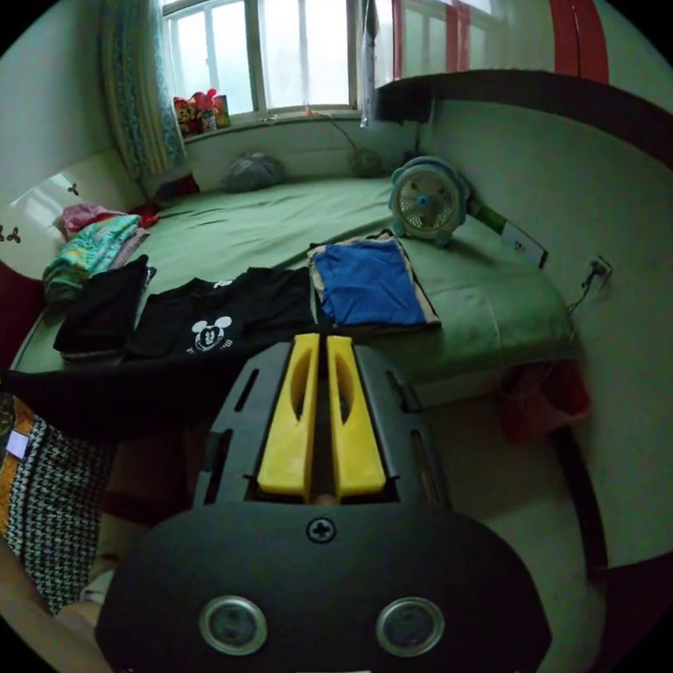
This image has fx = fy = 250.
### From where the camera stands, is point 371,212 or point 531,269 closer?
The nearer one is point 531,269.

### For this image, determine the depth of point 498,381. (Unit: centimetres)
The camera is 98.4 centimetres from point 498,381.

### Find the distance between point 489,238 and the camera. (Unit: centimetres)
It's 100.3 centimetres away.

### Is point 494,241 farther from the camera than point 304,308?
Yes.

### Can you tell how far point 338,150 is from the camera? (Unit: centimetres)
I'd estimate 170.6 centimetres.

